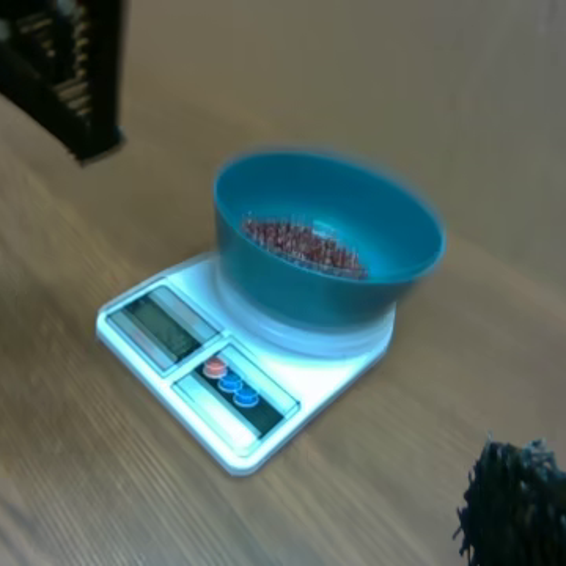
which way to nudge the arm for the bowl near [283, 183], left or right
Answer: right
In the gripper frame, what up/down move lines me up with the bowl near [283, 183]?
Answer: 3.3 cm down
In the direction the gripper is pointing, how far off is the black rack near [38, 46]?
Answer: approx. 11.0 cm
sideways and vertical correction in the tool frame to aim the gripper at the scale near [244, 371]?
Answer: 0.9 cm right, 12.5 cm down
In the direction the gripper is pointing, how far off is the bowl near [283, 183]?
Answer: approx. 35.5 cm
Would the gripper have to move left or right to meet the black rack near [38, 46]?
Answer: left
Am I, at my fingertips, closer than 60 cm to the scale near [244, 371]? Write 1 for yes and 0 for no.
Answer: 1
